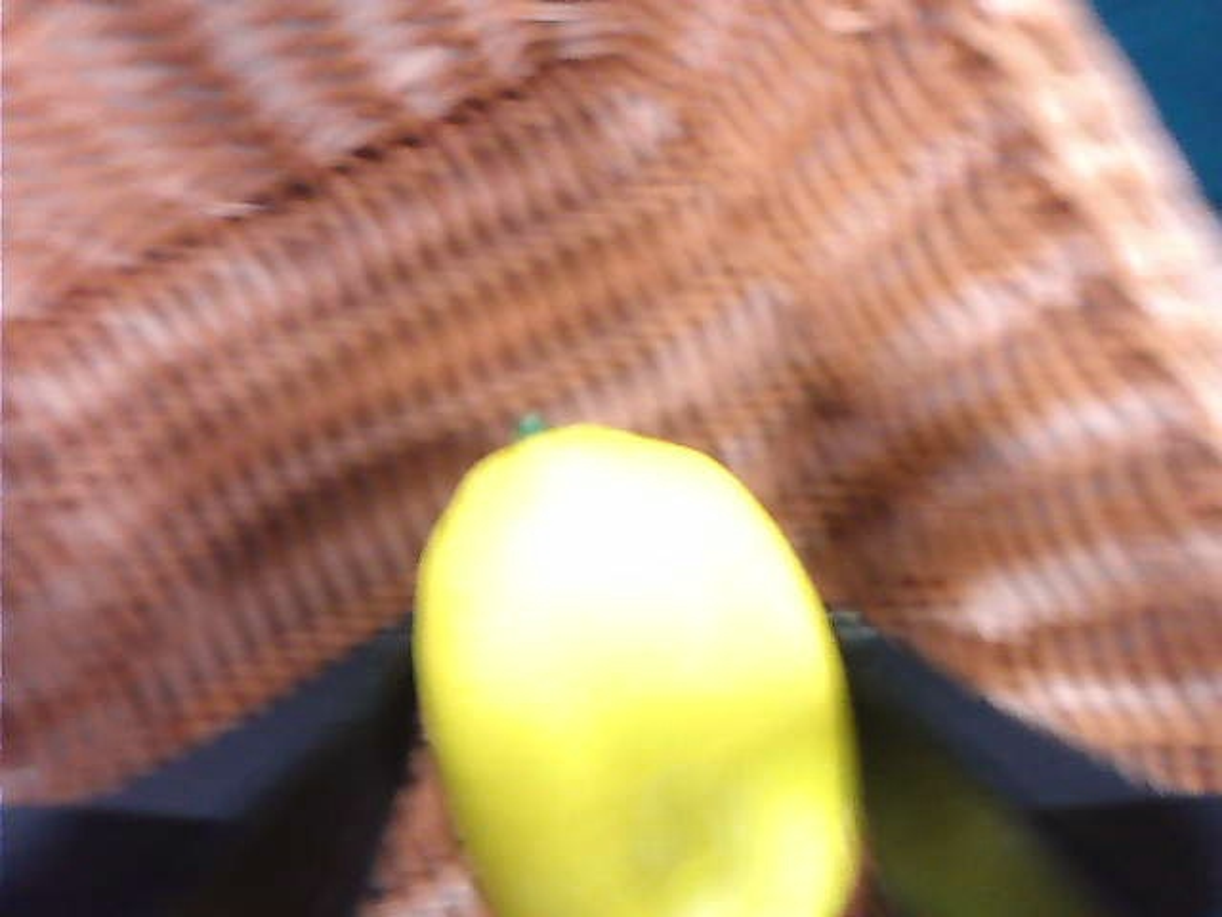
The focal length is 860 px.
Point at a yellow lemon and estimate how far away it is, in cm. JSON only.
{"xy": [631, 669], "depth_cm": 9.7}
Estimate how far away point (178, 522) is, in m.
0.15
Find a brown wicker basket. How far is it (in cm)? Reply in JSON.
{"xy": [287, 287], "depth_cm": 15.8}
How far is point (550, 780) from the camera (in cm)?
9.5
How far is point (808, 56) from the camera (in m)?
0.13
